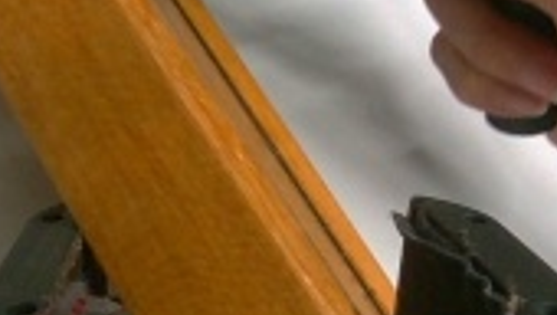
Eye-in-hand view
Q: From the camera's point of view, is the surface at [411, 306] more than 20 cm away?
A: No
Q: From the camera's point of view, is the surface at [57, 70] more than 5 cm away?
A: Yes
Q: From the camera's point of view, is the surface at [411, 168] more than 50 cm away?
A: No
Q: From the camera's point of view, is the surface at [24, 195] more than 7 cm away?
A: Yes
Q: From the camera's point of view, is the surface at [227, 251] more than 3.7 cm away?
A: Yes
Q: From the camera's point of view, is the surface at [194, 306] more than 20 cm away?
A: No
